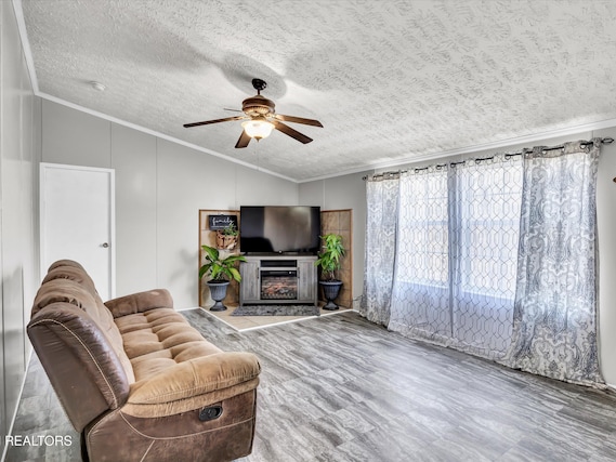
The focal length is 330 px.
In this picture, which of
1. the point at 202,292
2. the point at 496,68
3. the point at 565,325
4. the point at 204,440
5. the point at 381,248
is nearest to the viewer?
the point at 204,440

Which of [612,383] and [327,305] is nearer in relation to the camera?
[612,383]

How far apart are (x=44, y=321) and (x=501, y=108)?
11.0 ft

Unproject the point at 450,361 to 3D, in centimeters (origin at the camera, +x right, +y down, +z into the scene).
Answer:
(144, 131, 330)

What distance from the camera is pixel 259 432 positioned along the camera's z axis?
220 cm

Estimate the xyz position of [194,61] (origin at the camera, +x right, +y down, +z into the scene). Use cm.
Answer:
(-96, -144, 287)

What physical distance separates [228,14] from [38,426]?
3022mm

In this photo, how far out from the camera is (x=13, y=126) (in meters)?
2.41

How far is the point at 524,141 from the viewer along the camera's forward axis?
3213 millimetres

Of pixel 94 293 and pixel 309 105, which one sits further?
pixel 309 105

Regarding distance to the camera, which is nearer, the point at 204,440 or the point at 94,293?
the point at 204,440

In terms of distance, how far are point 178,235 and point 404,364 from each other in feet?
12.8

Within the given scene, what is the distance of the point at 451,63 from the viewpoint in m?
2.31

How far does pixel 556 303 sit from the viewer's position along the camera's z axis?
114 inches

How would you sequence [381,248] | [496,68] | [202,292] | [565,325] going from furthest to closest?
[202,292] → [381,248] → [565,325] → [496,68]

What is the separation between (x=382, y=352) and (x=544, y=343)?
1500mm

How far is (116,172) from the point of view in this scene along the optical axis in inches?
192

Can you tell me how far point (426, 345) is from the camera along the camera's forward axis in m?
3.78

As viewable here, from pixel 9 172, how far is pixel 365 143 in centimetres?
333

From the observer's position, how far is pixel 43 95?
14.3 feet

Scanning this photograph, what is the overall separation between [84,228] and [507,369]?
17.5 feet

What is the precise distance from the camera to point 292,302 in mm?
5549

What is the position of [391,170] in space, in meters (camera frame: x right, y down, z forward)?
(1.19, -0.86, 4.68)
